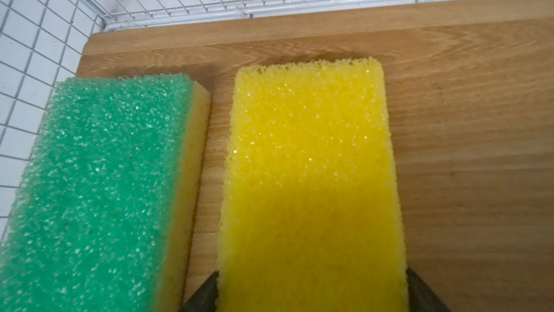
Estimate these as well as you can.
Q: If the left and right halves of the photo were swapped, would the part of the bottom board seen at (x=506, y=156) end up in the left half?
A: Yes.
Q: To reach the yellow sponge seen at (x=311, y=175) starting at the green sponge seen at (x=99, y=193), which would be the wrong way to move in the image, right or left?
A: Left.
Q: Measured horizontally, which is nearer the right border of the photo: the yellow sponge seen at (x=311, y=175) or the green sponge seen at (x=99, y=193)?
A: The yellow sponge.
